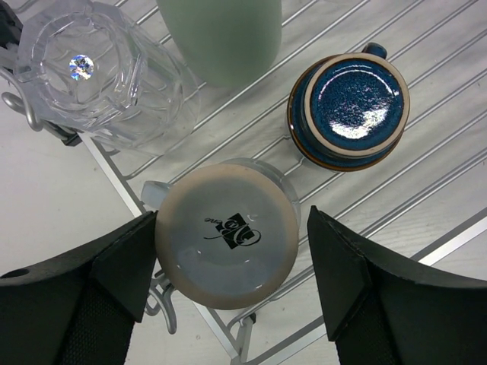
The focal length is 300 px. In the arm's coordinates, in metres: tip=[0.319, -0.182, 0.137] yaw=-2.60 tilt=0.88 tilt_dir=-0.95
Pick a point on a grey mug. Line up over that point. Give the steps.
Grey mug: at (227, 236)
Where the gripper would land: (231, 233)
Error right in the image: about -0.001 m
Error up in the image: about 0.001 m
Image right, in the arm's axes = (cos(yaw), sin(yaw)) = (cos(-2.60), sin(-2.60)) = (-0.857, -0.516)
Image up, in the arm's axes = (-sin(yaw), cos(yaw)) = (0.516, -0.857)
Move = error right * image right + error up * image up = -0.001 * (-0.857, -0.516) + 0.001 * (0.516, -0.857) = (0.001, 0.000) m
Goal = tip + move = (0.319, -0.182) + (0.001, 0.000) = (0.320, -0.182) m
Distance to move = sqrt(0.001^2 + 0.000^2) = 0.001 m
Lined up already (within 0.02 m)? 0.001 < 0.02, so yes
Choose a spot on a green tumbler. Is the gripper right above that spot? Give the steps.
Green tumbler: at (221, 34)
Where the gripper would land: (231, 233)
Error right in the image: about -0.006 m
Error up in the image: about 0.102 m
Image right, in the arm's axes = (cos(yaw), sin(yaw)) = (cos(-2.60), sin(-2.60)) = (-0.857, -0.516)
Image up, in the arm's axes = (-sin(yaw), cos(yaw)) = (0.516, -0.857)
Move = error right * image right + error up * image up = -0.006 * (-0.857, -0.516) + 0.102 * (0.516, -0.857) = (0.058, -0.084) m
Goal = tip + move = (0.319, -0.182) + (0.058, -0.084) = (0.377, -0.266) m
Distance to move = sqrt(0.058^2 + (-0.084)^2) = 0.102 m
Lined up (within 0.02 m)? 0.102 >= 0.02, so no
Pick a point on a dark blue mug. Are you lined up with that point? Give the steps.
Dark blue mug: at (349, 110)
Where the gripper would land: (231, 233)
Error right in the image: about 0.058 m
Error up in the image: about 0.061 m
Image right, in the arm's axes = (cos(yaw), sin(yaw)) = (cos(-2.60), sin(-2.60)) = (-0.857, -0.516)
Image up, in the arm's axes = (-sin(yaw), cos(yaw)) = (0.516, -0.857)
Move = error right * image right + error up * image up = 0.058 * (-0.857, -0.516) + 0.061 * (0.516, -0.857) = (-0.018, -0.082) m
Goal = tip + move = (0.319, -0.182) + (-0.018, -0.082) = (0.301, -0.264) m
Distance to move = sqrt((-0.018)^2 + (-0.082)^2) = 0.084 m
Lined up (within 0.02 m)? 0.084 >= 0.02, so no
